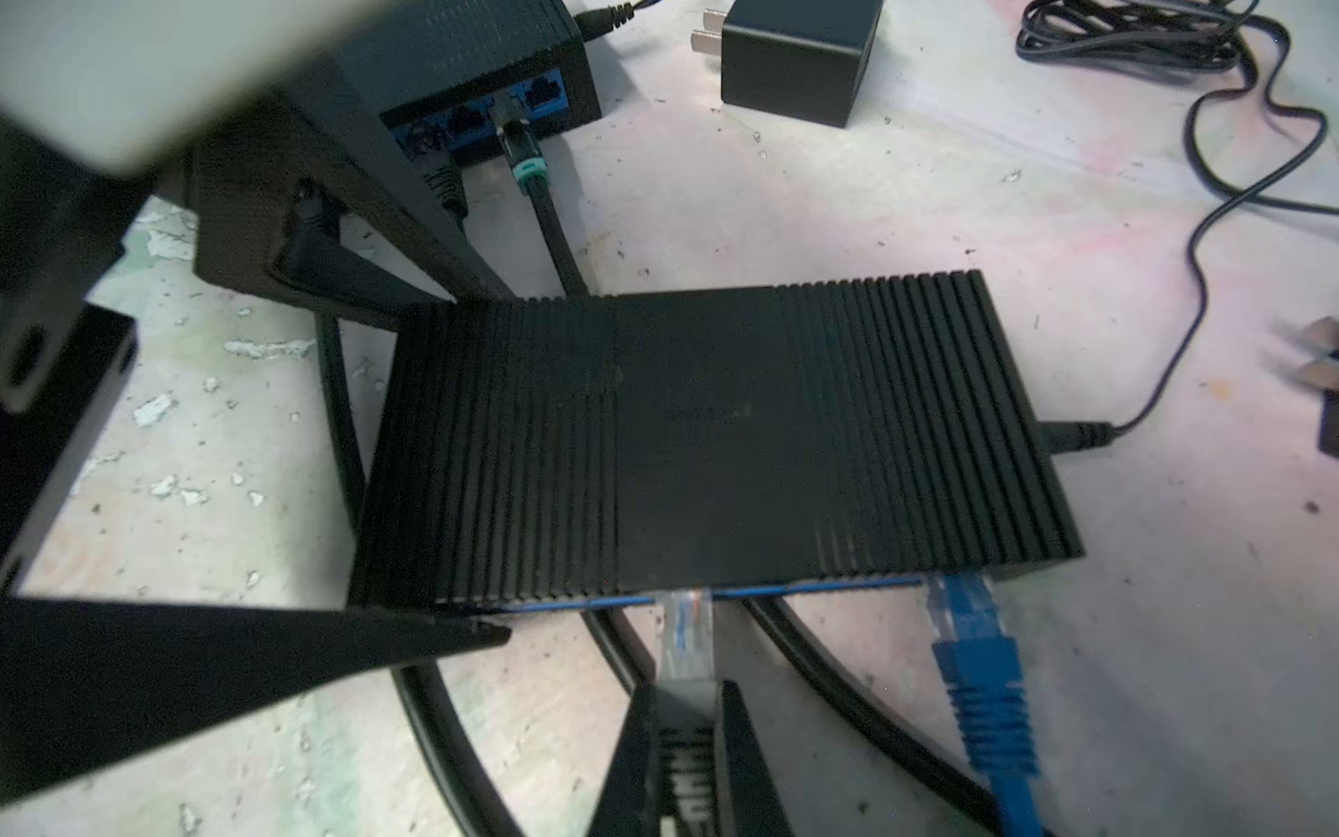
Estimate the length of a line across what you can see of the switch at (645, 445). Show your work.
Actual span ~ 14.3 cm
Edges: (374, 464), (1035, 418)
Apparent span = sqrt((1035 - 374)**2 + (464 - 418)**2) = 663 px
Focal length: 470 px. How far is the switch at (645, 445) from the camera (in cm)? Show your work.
Distance from the camera = focal length * actual span / apparent span = 470 * 14.3 / 663 = 10.1 cm
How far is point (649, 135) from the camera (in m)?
0.180
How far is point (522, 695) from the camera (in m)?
0.113
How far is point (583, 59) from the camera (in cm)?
16.8
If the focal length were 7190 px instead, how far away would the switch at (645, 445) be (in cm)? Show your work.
Distance from the camera = focal length * actual span / apparent span = 7190 * 14.3 / 663 = 155.1 cm
